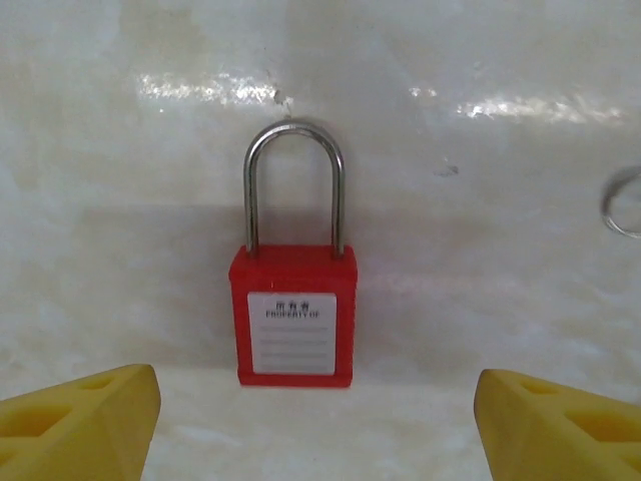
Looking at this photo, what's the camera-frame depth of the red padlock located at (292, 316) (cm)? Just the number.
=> 12.2
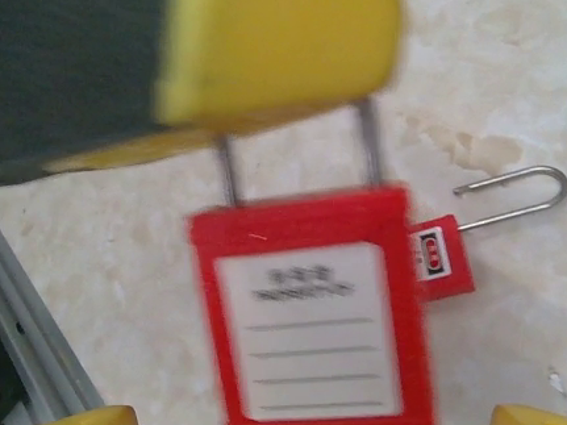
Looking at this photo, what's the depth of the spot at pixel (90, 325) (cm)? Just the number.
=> 39.1
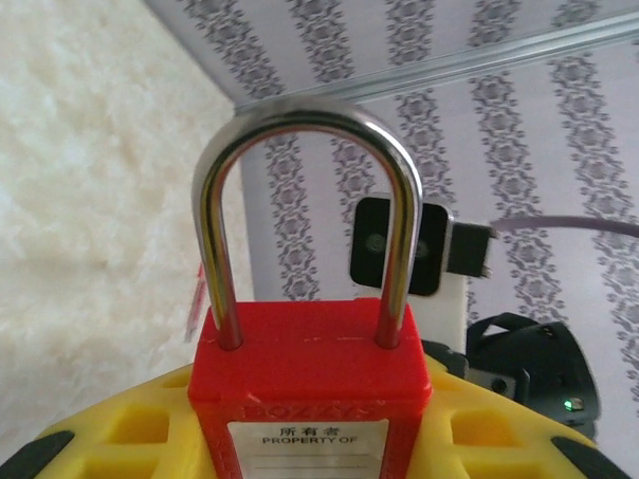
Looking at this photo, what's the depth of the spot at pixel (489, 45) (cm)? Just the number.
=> 73.7
